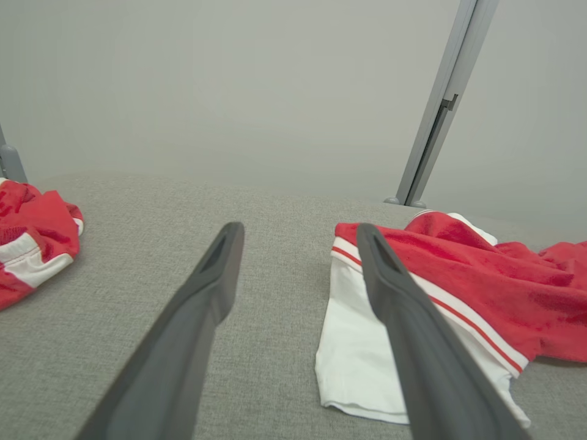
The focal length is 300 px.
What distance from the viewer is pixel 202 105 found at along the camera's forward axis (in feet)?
2.206

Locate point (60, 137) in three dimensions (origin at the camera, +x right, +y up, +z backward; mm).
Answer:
(-570, 203, -741)

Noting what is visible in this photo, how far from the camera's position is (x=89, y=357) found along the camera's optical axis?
0.201 meters

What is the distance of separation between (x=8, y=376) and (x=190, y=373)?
0.676 feet

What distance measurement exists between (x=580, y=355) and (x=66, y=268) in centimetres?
42.6

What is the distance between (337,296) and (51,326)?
0.691ft

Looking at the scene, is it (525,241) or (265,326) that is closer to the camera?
(265,326)

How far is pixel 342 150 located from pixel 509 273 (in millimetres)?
502

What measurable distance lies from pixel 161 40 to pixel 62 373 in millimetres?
638

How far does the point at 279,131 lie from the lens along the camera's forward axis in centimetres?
68.8

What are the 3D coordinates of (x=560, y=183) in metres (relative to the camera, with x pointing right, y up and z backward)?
(0.660, 0.091, -0.690)

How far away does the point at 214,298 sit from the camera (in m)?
0.078

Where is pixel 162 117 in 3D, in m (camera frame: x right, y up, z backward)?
(-0.299, 0.235, -0.694)

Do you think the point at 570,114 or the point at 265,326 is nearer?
the point at 265,326

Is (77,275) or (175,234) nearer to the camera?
(77,275)

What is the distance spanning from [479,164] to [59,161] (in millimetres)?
1048

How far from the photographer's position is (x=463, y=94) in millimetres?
614

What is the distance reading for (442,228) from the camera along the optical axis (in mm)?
278

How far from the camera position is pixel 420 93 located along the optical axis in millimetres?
618

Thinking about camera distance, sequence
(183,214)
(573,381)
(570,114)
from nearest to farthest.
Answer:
(573,381)
(183,214)
(570,114)

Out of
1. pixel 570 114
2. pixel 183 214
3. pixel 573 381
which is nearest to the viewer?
pixel 573 381

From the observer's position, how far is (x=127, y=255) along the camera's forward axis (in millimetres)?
283

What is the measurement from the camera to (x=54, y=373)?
190mm
